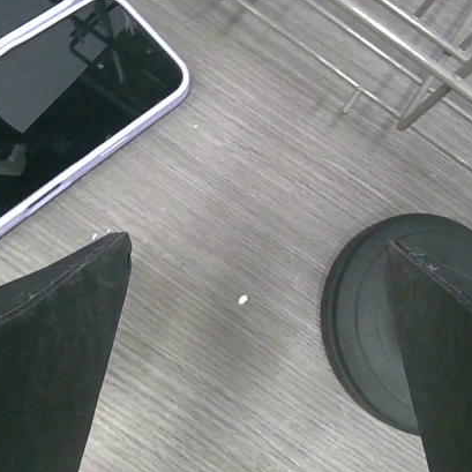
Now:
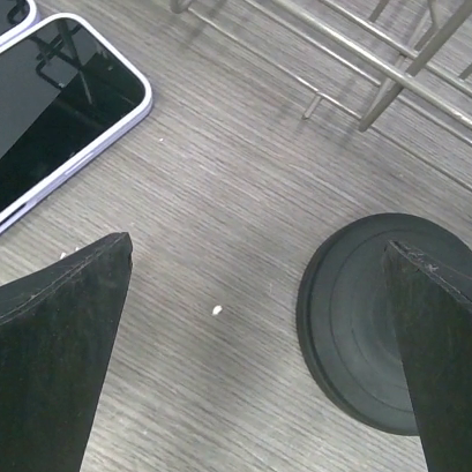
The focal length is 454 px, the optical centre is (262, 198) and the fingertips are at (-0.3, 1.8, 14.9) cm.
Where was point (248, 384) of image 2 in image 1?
[270, 375]
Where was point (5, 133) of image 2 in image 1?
[41, 111]
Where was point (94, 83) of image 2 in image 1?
[129, 65]
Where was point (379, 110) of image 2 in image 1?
[421, 110]
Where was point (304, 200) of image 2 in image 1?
[334, 195]
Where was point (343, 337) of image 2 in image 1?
[367, 335]
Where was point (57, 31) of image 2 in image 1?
[93, 9]
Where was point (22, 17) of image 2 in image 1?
out of view
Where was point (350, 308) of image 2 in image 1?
[376, 306]
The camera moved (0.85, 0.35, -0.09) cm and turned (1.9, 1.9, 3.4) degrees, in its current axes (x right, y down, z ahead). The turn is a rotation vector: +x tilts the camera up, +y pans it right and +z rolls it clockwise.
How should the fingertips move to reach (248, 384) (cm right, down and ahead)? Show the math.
Same point in image 1: (270, 375)
Lens distortion: small
Without the rotation = (270, 375) rotated by (-1.9, -1.9, -3.4) degrees = (266, 392)
Parallax in x = 266 - 248 = 18 px
Pixels from centre = 266 - 262 = 4 px
Depth = (focal length * move right - pixels from centre * move ahead) / parallax = (454 * 0.85 - 4 * (-0.09)) / 18 = (385.9 - (-0.36)) / 18 = 386.26 / 18 = 21.5 cm
Right of the camera = (x - centre x) * depth / focal length = (248 - 262) * 21.5 / 454 = -0.7 cm
Down from the camera = (y - centre y) * depth / focal length = (384 - 198) * 21.5 / 454 = 8.8 cm
From the fingertips = (right, down, depth) - fingertips = (-0.7, 8.8, 21.5) - (-0.3, 1.8, 14.9) = (-0.4, 7.0, 6.6) cm
Is that point where the fingertips would close? no
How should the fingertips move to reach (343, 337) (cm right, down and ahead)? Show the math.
Same point in image 1: (367, 335)
Lens distortion: small
Without the rotation = (367, 335) rotated by (-1.9, -1.9, -3.4) degrees = (361, 344)
Parallax in x = 361 - 343 = 18 px
Pixels from centre = 361 - 262 = 99 px
Depth = (focal length * move right - pixels from centre * move ahead) / parallax = (454 * 0.85 - 99 * (-0.09)) / 18 = (385.9 - (-8.91)) / 18 = 394.81 / 18 = 21.9 cm
Right of the camera = (x - centre x) * depth / focal length = (343 - 262) * 21.9 / 454 = 3.9 cm
Down from the camera = (y - centre y) * depth / focal length = (337 - 198) * 21.9 / 454 = 6.7 cm
From the fingertips = (right, down, depth) - fingertips = (3.9, 6.7, 21.9) - (-0.3, 1.8, 14.9) = (4.2, 4.9, 7.0) cm
Is that point where the fingertips would close? no
